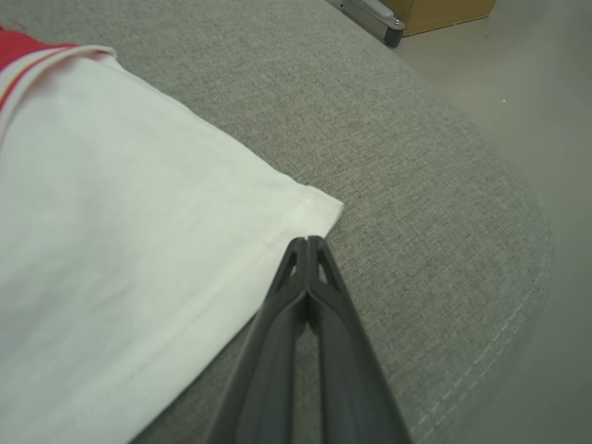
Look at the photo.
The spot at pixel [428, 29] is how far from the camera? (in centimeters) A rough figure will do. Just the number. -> 93
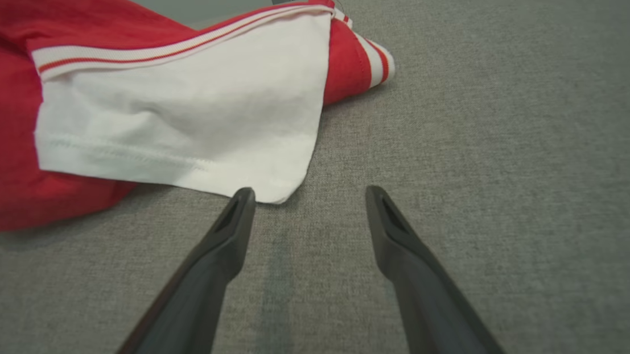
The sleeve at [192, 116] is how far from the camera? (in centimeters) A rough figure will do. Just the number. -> 14
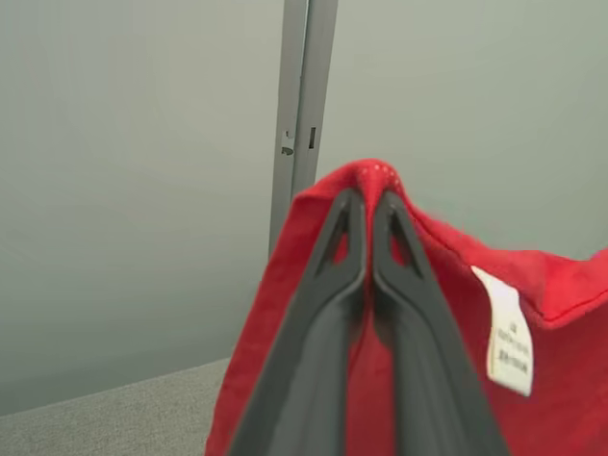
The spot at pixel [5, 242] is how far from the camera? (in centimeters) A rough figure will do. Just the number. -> 53
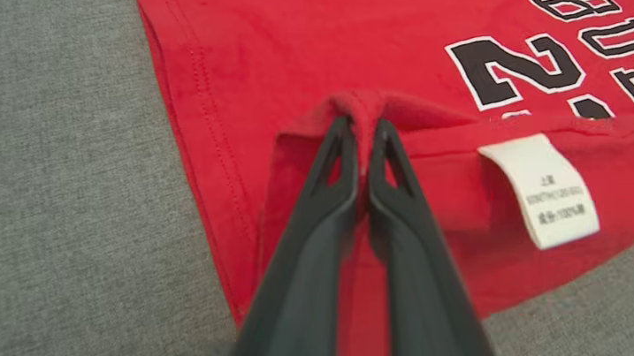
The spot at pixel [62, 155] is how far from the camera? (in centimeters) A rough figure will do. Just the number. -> 17
